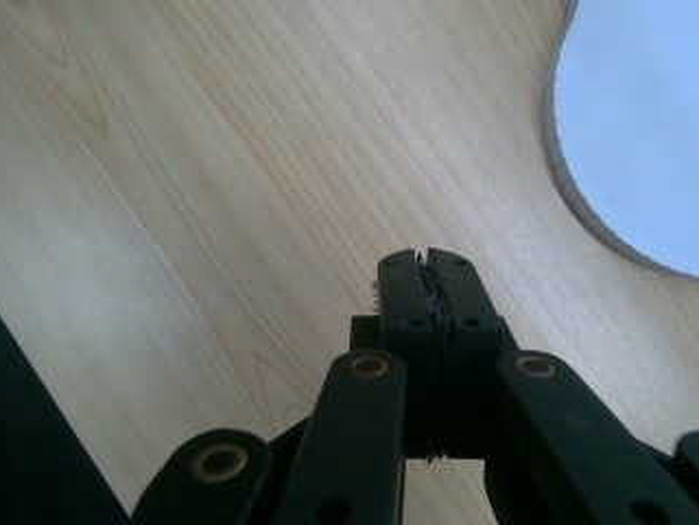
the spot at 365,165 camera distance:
9.4 in
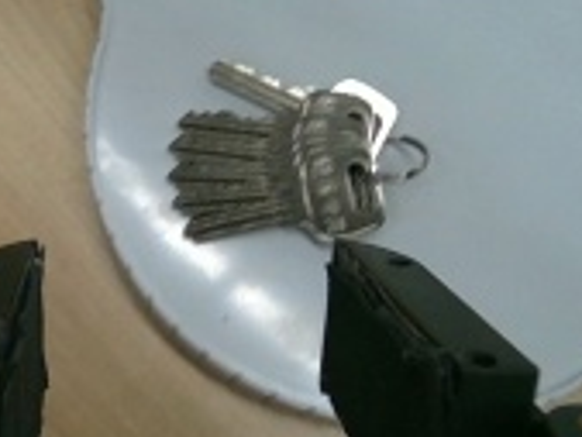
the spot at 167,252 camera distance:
7.8 in
